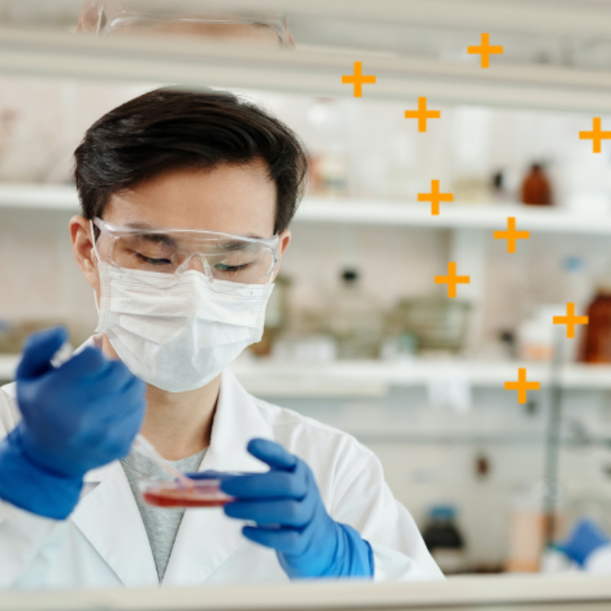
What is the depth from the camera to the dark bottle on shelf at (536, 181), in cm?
275.2
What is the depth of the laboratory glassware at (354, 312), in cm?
262.1
